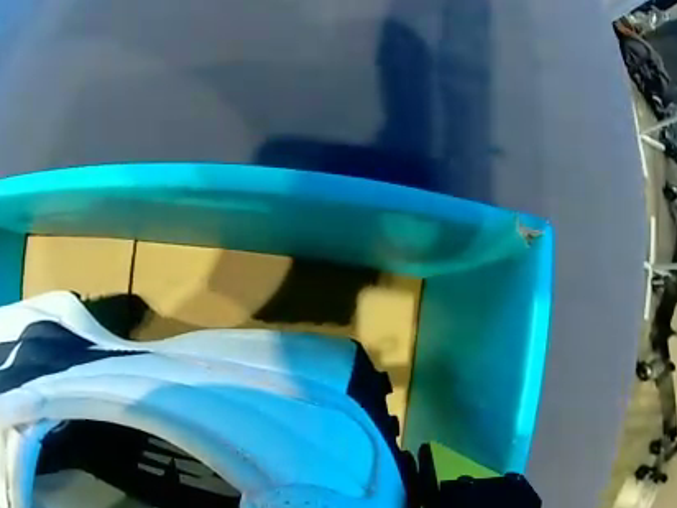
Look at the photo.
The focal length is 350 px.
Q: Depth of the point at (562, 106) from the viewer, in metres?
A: That's 0.264 metres.
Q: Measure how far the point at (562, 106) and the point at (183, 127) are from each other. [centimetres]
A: I get 33.5 centimetres.
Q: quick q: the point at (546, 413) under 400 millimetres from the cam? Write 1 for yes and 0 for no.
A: 1
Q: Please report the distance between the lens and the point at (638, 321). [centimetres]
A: Maybe 24.2 centimetres.
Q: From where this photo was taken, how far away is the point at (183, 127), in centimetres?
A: Somewhere near 24.8 centimetres.
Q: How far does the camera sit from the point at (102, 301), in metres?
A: Its depth is about 0.223 metres.
